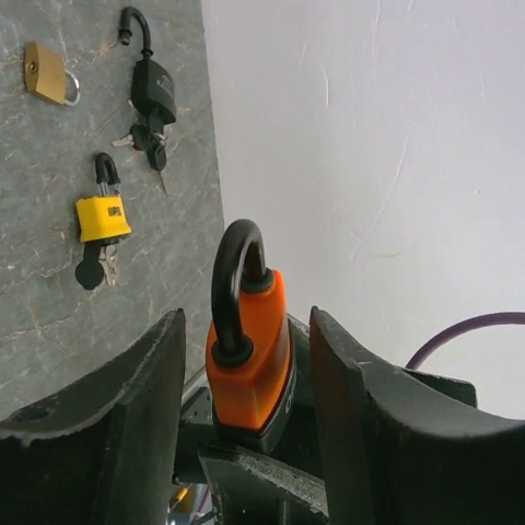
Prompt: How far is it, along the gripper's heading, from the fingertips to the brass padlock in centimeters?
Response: 25.1

